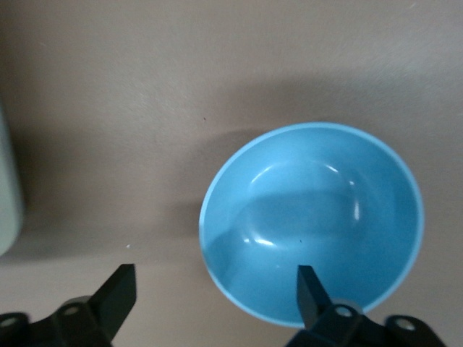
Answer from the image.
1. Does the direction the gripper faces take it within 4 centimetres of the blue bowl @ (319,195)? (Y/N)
N.
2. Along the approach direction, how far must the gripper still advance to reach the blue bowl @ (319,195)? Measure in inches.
The blue bowl @ (319,195) is 2.1 inches ahead.
